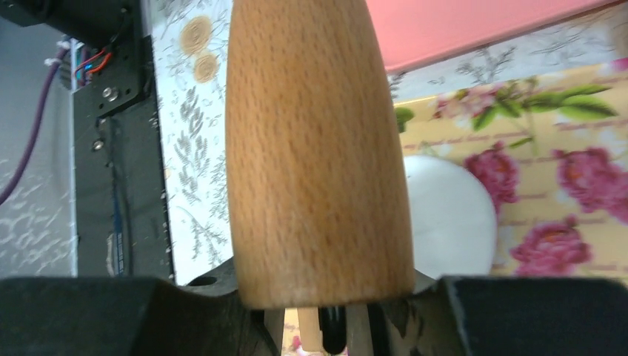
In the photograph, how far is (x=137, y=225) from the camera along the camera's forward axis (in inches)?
11.68

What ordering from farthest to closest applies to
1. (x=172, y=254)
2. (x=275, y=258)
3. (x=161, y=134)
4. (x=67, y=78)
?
(x=67, y=78)
(x=161, y=134)
(x=172, y=254)
(x=275, y=258)

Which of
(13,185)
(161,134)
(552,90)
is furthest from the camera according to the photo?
(13,185)

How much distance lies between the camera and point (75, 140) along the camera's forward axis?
13.71 inches

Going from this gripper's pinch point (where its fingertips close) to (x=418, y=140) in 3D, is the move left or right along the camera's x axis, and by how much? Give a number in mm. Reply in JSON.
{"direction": "right", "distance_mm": 67}

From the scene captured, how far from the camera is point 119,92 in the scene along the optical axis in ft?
1.06

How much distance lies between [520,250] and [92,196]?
37.2 cm

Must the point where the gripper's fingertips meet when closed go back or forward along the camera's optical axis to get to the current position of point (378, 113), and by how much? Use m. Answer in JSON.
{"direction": "back", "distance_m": 0.080}

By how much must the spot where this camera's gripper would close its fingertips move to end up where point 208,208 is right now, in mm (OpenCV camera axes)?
(-90, 4, 119)

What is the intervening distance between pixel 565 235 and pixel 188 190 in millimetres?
270

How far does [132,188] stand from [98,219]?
1.93 inches

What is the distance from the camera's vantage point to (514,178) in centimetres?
18.2

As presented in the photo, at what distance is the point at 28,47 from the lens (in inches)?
16.63

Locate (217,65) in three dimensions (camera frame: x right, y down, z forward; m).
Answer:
(-0.091, -0.105, 0.290)

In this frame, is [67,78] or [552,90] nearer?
[552,90]

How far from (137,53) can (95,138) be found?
10.0cm

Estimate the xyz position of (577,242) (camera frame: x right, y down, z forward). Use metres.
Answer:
(0.137, 0.032, 0.166)

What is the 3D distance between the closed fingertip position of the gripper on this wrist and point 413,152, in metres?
0.09

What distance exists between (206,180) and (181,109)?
78 mm

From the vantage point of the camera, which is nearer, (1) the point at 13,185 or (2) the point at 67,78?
(1) the point at 13,185

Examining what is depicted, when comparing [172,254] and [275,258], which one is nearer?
[275,258]

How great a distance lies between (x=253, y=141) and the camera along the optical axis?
0.07 m

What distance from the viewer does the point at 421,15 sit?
0.722 ft

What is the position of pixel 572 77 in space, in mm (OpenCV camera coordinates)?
(138, -56, 171)

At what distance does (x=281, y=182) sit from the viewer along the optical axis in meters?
0.06

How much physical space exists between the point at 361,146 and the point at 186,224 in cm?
24.6

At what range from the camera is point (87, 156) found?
0.34 metres
